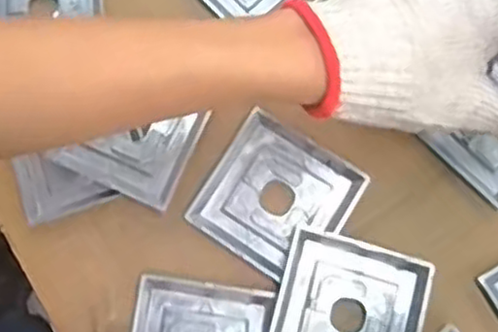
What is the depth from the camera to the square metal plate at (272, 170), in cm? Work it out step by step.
Opposite edges: (223, 154), (341, 231)
Real size across the view: about 9.4 cm
Size in pixels = sqrt((341 - 223)^2 + (231 - 154)^2) = 141 px
Focal length: about 690 px
Depth = focal length * real size / size in pixels = 690 * 9.4 / 141 = 46.0 cm
